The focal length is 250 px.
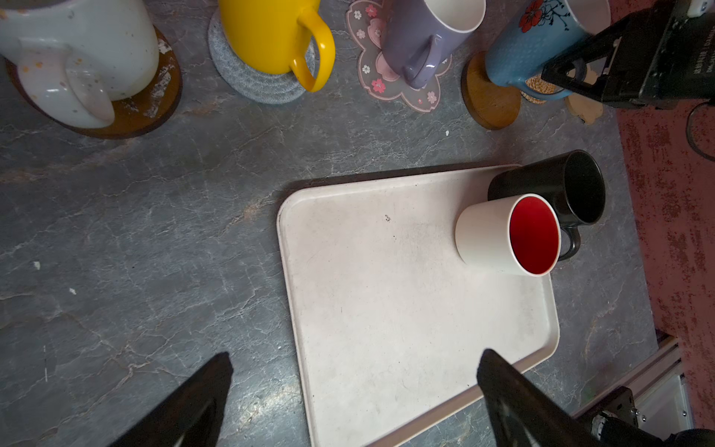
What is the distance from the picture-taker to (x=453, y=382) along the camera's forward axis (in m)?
0.316

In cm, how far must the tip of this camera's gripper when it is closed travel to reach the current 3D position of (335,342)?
18.5

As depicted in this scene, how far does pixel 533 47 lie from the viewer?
0.285 meters

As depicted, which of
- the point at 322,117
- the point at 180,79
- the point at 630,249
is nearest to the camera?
the point at 180,79

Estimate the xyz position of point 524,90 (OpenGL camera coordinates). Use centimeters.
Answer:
(22.4, 16.1, -33.0)

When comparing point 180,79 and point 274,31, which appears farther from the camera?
point 180,79

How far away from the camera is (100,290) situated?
0.203 m

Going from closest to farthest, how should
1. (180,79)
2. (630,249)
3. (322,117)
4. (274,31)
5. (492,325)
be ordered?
(274,31) < (180,79) < (322,117) < (492,325) < (630,249)

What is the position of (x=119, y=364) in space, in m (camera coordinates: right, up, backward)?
(-0.191, -0.108, -0.204)

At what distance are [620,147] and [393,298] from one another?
59.0 centimetres

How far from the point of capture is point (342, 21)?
303 mm

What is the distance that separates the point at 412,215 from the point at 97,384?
1.068 ft

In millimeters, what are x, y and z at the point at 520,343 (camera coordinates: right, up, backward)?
(240, -165, -363)

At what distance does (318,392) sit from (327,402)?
0.048ft

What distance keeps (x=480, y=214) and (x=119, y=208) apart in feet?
1.185

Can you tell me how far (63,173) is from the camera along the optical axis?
7.91 inches

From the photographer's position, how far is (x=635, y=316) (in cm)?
48.3

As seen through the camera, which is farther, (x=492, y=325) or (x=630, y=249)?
(x=630, y=249)

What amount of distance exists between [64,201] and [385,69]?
0.338 metres

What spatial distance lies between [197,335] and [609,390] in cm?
64.5

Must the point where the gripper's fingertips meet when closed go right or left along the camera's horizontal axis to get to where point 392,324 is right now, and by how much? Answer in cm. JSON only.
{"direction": "right", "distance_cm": 4.4}

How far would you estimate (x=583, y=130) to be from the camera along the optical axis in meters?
0.469

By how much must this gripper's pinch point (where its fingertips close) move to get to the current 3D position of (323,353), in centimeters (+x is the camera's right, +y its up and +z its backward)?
(-3.3, -7.7, -16.5)

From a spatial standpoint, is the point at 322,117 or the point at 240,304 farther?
the point at 322,117

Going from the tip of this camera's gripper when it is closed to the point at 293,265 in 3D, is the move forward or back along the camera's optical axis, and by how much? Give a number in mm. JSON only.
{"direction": "forward", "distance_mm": 161}

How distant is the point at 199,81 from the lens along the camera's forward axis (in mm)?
242

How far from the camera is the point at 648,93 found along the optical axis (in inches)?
8.19
